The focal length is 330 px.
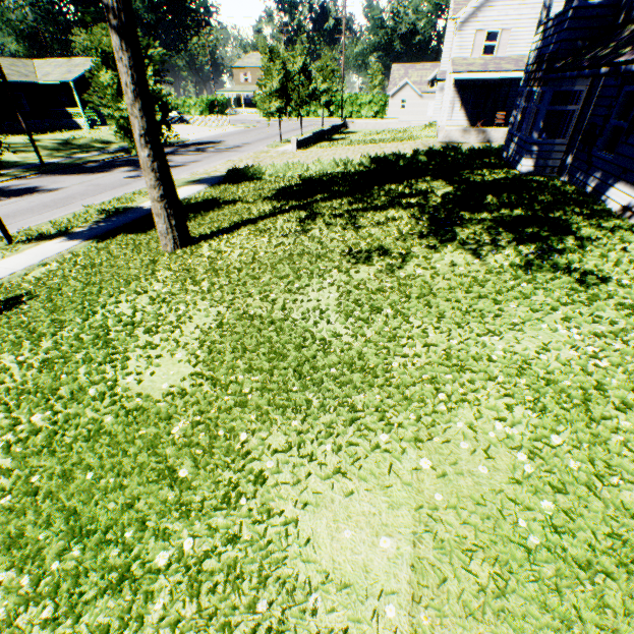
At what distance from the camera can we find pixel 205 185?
54.3ft

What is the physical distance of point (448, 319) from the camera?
15.5 feet

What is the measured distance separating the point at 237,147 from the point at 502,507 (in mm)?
31726

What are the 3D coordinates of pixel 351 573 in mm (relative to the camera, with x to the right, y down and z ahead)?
(254, 1886, 2412)

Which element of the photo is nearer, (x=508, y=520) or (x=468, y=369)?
(x=508, y=520)

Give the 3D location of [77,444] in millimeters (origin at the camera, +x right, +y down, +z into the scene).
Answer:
(-2644, 1404, 3615)

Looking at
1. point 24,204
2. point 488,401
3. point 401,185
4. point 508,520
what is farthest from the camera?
point 24,204

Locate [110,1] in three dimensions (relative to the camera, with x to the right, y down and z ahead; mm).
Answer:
(-3876, -5922, 6066)

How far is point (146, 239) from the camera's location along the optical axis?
10.2m

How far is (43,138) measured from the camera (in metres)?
28.9

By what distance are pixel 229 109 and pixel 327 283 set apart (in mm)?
77102

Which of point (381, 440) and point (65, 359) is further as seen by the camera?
point (65, 359)

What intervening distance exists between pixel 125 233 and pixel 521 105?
15996mm

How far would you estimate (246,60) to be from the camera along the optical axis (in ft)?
213

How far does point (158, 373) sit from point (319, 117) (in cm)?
6182

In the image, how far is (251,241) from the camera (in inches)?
346

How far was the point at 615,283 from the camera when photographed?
497cm

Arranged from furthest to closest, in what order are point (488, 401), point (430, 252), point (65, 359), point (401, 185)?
point (401, 185) > point (430, 252) > point (65, 359) > point (488, 401)

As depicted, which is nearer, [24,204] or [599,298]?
[599,298]

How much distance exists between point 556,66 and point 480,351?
11291 mm

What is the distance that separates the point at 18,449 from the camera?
3678 millimetres

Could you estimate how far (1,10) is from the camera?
71.5m

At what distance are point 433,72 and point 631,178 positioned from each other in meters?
62.6
